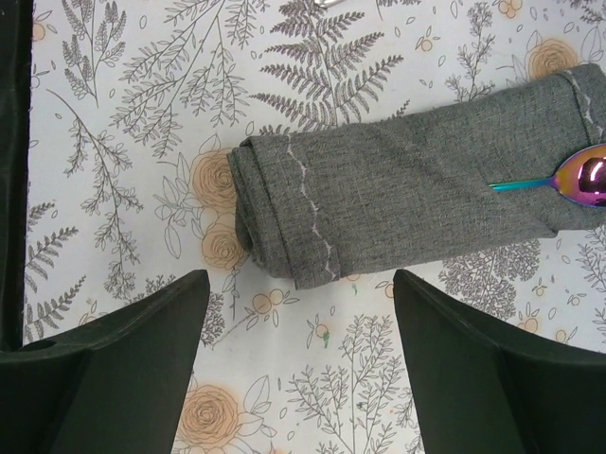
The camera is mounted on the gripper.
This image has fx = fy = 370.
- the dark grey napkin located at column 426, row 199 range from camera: 21.8cm
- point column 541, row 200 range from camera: 22.5cm
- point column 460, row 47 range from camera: 24.6cm
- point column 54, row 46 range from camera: 21.7cm
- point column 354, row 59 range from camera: 23.8cm
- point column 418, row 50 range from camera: 24.3cm
